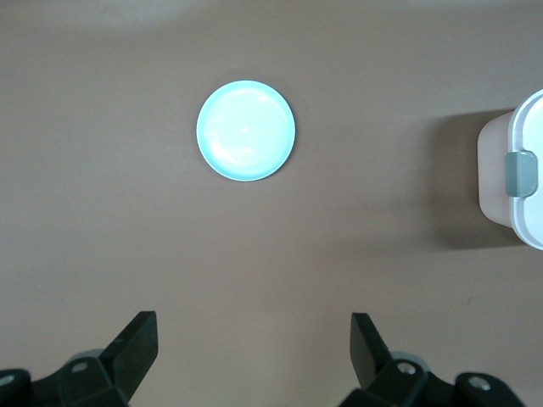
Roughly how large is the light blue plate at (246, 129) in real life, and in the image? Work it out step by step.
Actual size ≈ 18.5 cm
Opposite edges: (246, 80), (246, 181)
Apparent size = 181 − 80 = 101 px
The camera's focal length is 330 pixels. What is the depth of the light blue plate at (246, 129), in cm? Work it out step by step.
Distance from the camera = focal length × actual size / apparent size = 330 × 18.5 / 101 = 60.4 cm
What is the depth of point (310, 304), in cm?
66.1
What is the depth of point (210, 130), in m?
0.62
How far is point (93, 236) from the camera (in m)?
0.67
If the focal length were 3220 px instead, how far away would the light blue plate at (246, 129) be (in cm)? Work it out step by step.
Distance from the camera = focal length × actual size / apparent size = 3220 × 18.5 / 101 = 589.8 cm
